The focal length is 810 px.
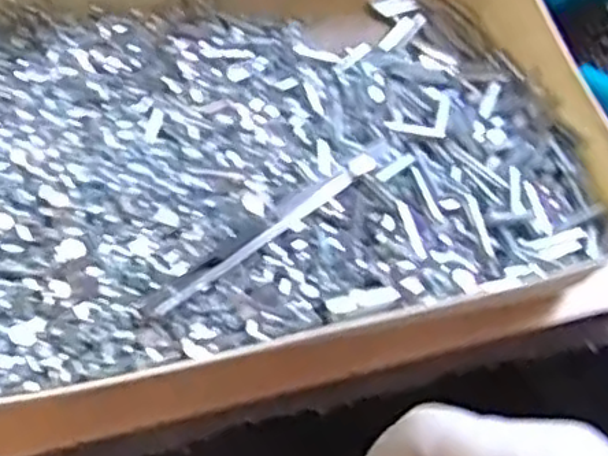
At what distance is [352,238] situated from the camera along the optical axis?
36.4 cm

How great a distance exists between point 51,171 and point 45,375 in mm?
91

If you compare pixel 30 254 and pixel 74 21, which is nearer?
pixel 30 254

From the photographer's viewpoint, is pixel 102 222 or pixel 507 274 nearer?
pixel 102 222

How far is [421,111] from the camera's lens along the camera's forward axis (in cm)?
41.7

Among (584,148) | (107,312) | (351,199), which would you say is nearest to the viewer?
(107,312)

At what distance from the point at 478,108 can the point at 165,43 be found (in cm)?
16.2

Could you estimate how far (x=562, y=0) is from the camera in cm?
50.1

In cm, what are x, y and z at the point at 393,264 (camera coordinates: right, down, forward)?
(3.6, 1.5, 35.7)

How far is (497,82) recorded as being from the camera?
0.432m

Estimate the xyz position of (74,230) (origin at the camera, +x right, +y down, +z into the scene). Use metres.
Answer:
(-0.095, 0.001, 0.325)

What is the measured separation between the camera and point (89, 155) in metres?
0.359

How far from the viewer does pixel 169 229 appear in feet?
1.123

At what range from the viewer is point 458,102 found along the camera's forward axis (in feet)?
1.402

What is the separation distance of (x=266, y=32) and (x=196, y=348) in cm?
19.8

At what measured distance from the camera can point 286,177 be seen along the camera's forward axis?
37.0 cm

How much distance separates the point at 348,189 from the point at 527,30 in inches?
5.64

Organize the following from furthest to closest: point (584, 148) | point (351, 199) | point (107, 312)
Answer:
point (584, 148)
point (351, 199)
point (107, 312)

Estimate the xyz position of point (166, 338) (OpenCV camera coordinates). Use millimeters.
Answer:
(-55, 44, 318)

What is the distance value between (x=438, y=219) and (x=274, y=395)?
4.22 inches

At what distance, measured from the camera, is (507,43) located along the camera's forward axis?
44.8 cm

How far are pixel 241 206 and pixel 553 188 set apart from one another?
0.489ft

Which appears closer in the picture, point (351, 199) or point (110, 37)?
point (351, 199)
